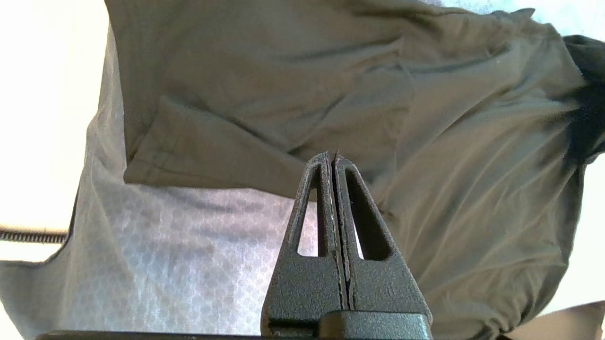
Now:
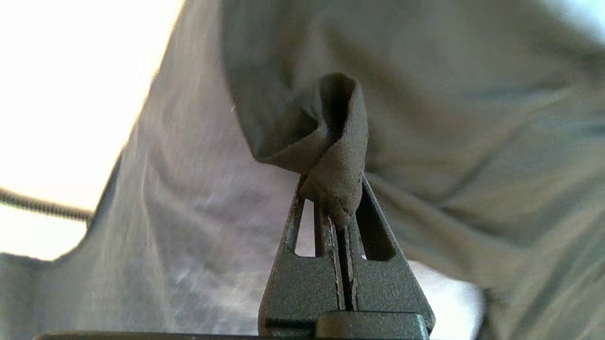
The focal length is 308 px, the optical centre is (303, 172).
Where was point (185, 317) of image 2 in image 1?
[125, 254]
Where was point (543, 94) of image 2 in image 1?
[369, 48]
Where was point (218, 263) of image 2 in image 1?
[141, 213]
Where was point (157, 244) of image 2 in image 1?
[101, 212]
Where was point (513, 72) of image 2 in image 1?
[338, 37]
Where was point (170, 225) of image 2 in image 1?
[107, 196]
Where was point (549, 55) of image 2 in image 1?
[366, 19]
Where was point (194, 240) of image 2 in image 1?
[124, 201]
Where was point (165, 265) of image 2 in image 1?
[107, 224]
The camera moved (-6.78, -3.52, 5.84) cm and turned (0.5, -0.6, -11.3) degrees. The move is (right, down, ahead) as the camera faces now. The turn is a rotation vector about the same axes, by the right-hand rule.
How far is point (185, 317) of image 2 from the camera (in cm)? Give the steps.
Match in image 1: (125, 254)
Lens distortion: small
With the camera's turn undone = (125, 254) rotated by (-0.5, 0.6, 11.3) degrees = (116, 220)
Parallax in y = 220 - 317 = -97 px
Pixels from centre = 220 - 172 = 48 px
Depth = (focal length · move down - pixels from centre · move ahead) / parallax = (308 · (-3.52) - 48 · 5.84) / (-97) = (-1084.16 - 280.32) / (-97) = -1364.48 / (-97) = 14.1 cm
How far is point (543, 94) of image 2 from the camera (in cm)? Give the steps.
Match in image 1: (369, 48)
Lens distortion: small
With the camera's turn undone = (369, 48) rotated by (-0.5, 0.6, 11.3) degrees = (395, 66)
Parallax in x = 395 - 543 = -148 px
Pixels from centre = 395 - 303 = 92 px
Depth = (focal length · move right - pixels from centre · move ahead) / parallax = (308 · (-6.78) - 92 · 5.84) / (-148) = (-2088.24 - 537.28) / (-148) = -2625.52 / (-148) = 17.7 cm
